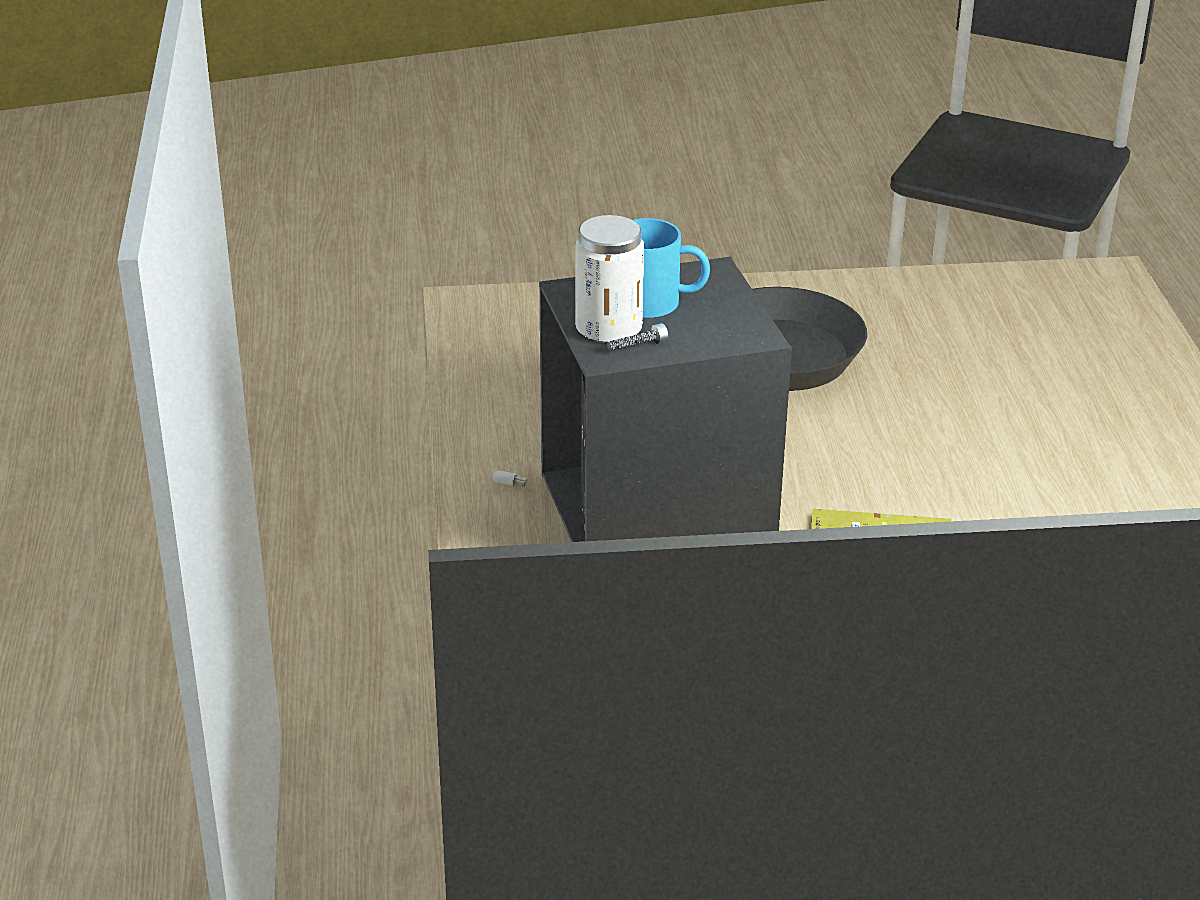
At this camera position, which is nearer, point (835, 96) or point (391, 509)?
point (391, 509)

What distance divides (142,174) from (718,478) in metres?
0.776

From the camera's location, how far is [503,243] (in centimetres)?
509.1

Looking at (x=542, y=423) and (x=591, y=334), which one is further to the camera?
(x=542, y=423)

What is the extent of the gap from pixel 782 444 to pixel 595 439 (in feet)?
0.795

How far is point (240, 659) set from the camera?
2921 millimetres

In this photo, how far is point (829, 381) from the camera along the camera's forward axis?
113.59 inches

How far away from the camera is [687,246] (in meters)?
2.443

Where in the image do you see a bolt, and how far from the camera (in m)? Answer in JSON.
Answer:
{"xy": [654, 334], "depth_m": 2.404}

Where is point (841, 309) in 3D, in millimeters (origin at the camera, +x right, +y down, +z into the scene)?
(354, -206, 2984)

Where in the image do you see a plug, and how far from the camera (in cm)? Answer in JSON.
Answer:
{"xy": [509, 479], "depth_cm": 266.8}

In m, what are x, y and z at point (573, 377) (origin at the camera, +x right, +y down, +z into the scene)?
(-0.034, -0.093, 2.619)

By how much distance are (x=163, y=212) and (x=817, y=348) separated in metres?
1.057

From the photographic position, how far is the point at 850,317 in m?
2.967

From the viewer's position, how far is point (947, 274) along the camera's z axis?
3.147 m

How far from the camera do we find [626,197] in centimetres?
529.9

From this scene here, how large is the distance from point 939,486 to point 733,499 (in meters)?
0.329

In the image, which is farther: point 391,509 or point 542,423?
point 391,509

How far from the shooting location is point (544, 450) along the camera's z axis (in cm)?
267.1
